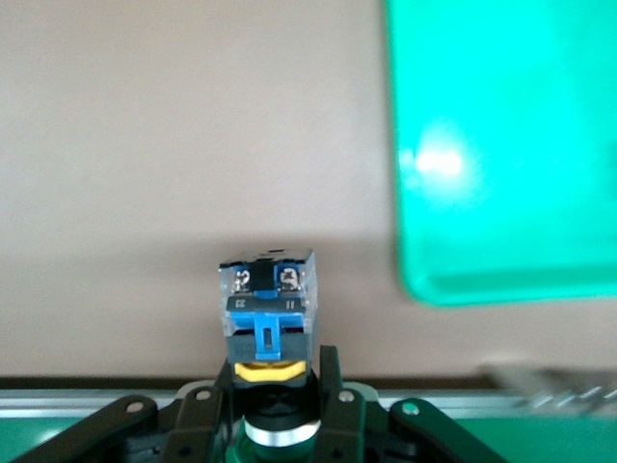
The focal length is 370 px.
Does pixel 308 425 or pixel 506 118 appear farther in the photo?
pixel 506 118

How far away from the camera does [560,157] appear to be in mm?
281

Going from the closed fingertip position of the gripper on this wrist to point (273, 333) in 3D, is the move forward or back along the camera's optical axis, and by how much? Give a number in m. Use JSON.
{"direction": "back", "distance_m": 0.045}

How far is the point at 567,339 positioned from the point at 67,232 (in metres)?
0.41

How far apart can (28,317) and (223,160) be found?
0.21m

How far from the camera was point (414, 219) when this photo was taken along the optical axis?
28.5 cm

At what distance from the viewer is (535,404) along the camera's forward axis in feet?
0.77

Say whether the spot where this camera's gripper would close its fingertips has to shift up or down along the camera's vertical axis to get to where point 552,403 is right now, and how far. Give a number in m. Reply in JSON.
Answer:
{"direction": "down", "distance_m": 0.049}

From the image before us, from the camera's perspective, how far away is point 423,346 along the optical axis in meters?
0.30

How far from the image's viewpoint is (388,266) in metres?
0.29

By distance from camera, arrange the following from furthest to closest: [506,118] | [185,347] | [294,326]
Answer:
[185,347] > [506,118] > [294,326]

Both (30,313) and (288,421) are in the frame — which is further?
(30,313)

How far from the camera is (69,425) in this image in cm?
23.5

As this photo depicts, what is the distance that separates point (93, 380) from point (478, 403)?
0.30m

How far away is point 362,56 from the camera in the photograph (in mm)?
279

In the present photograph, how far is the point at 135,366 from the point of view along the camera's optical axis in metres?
0.30

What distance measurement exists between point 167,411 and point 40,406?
0.634ft

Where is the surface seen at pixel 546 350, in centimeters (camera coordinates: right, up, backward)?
(18.7, -9.3, -29.4)

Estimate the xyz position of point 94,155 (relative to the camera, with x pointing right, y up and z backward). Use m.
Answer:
(-0.170, 0.061, -0.292)

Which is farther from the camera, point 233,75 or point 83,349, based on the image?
point 83,349

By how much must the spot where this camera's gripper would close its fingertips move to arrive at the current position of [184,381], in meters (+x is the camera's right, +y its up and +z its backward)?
(-0.093, -0.062, -0.141)

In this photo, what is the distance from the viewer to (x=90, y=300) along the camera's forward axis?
302 millimetres

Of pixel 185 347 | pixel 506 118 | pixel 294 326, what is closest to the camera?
pixel 294 326

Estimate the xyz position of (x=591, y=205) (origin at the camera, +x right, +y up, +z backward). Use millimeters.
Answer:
(215, 21, -283)

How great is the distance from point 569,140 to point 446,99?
9.8 cm

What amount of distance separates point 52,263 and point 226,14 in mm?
240

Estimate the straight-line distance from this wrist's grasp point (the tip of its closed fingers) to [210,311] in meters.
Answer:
0.15
